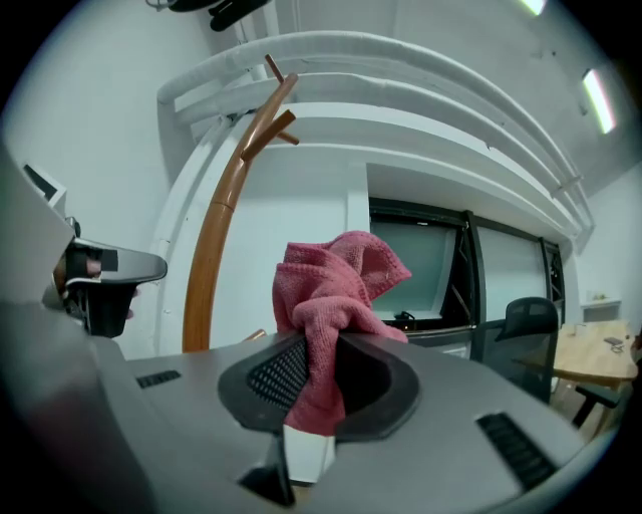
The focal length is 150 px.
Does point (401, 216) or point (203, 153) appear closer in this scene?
point (203, 153)

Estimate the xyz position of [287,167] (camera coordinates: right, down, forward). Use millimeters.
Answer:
(-178, -450, 688)

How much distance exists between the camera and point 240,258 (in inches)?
22.82

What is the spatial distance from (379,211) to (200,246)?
35.90 inches

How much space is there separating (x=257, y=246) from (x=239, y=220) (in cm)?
16.8

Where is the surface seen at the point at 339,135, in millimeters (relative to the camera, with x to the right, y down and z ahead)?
(95, -675, 705)

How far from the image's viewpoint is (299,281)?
0.108 meters

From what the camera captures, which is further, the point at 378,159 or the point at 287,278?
the point at 378,159

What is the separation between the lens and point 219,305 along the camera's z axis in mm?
531

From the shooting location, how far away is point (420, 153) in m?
0.707

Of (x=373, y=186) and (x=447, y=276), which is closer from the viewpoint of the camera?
(x=373, y=186)

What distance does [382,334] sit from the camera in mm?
91

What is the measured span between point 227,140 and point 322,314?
75.0 cm

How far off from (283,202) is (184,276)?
0.479 m

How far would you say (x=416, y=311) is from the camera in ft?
3.304

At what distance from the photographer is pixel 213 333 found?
50.0cm

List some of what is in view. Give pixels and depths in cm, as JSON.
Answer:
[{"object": "cloth", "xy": [335, 286], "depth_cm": 10.1}, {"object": "pole", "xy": [216, 261], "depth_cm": 14.3}]

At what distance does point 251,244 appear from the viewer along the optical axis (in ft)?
1.949
